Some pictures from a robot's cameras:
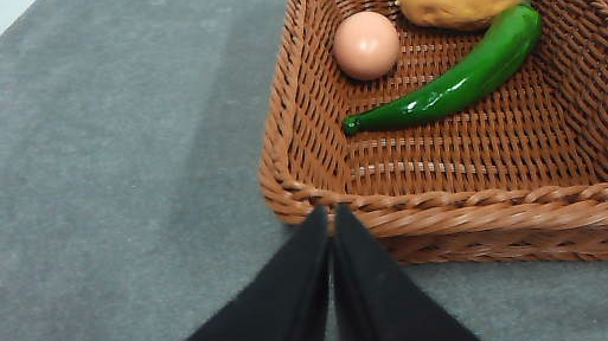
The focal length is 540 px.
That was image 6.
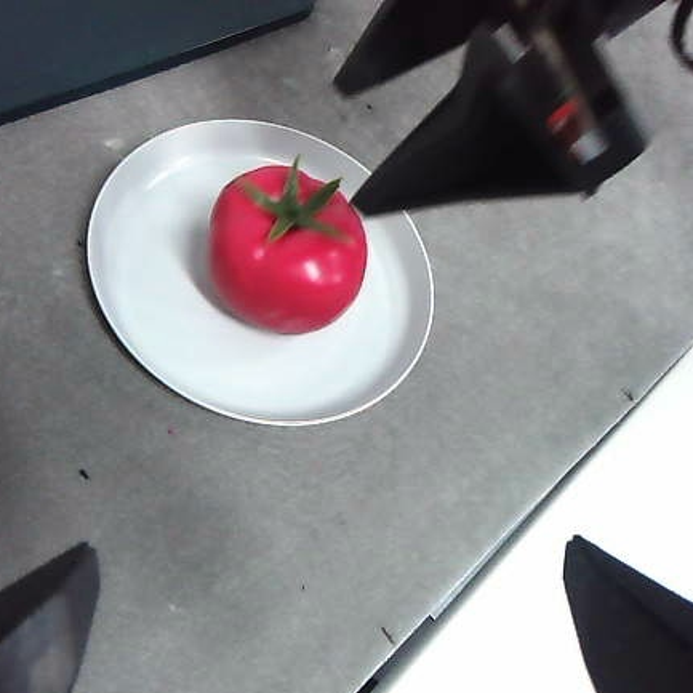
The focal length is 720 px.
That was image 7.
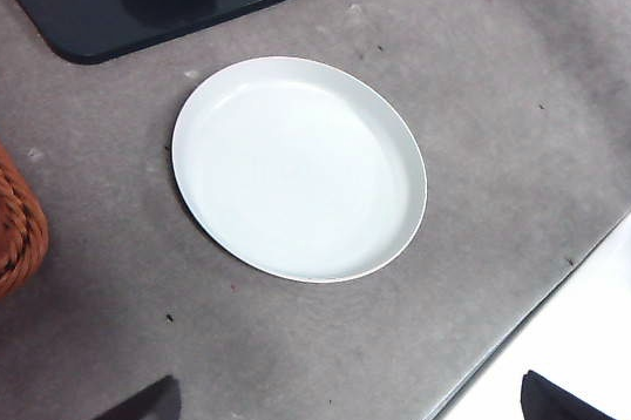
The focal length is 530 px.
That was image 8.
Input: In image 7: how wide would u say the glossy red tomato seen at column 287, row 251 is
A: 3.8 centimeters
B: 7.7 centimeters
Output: B: 7.7 centimeters
